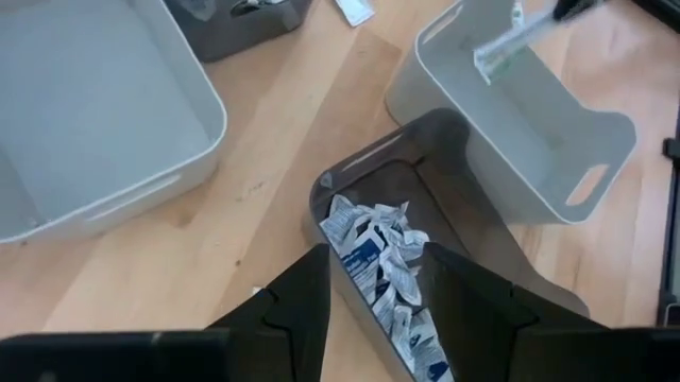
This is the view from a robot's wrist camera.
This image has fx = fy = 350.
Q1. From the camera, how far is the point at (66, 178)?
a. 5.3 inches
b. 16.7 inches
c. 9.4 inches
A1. c.

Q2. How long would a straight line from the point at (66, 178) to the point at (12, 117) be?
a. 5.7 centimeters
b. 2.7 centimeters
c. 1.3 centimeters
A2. a.

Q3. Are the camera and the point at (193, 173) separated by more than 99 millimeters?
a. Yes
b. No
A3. a.

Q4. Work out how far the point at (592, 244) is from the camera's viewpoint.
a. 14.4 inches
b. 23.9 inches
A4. a.

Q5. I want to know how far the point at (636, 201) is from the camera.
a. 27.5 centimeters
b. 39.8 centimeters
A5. b.

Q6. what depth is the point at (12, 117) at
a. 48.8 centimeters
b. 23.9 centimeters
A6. b.

